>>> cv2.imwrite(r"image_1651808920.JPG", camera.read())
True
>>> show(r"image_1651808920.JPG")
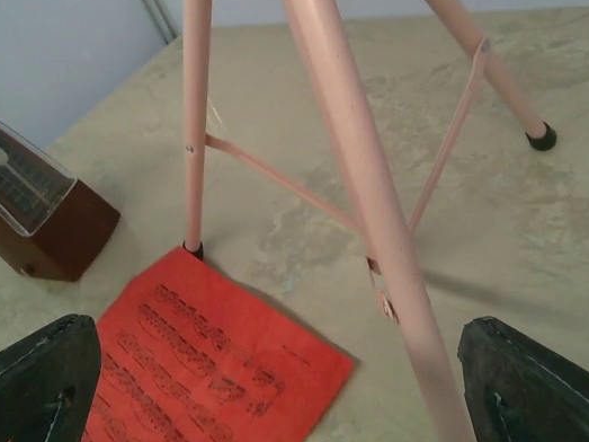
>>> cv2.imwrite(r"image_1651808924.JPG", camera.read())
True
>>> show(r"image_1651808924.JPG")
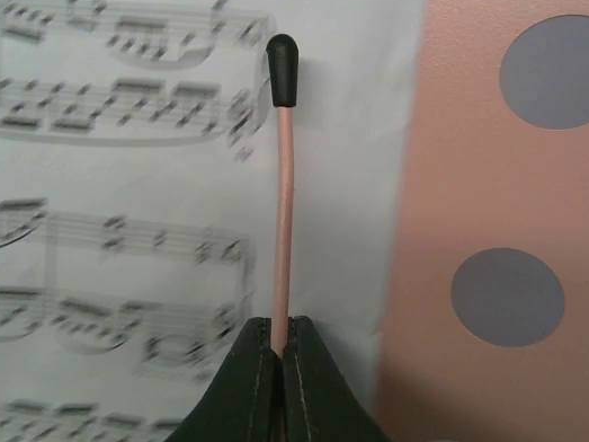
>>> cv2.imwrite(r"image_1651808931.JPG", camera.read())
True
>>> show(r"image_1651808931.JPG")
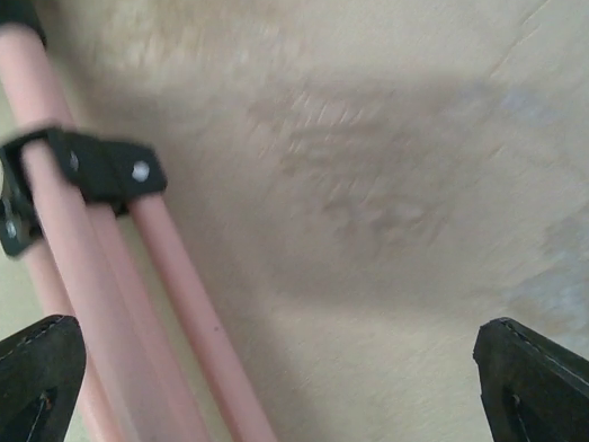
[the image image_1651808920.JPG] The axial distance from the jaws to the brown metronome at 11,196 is 0.28 m.
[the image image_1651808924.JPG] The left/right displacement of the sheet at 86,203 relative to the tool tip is 0.04 m to the left.
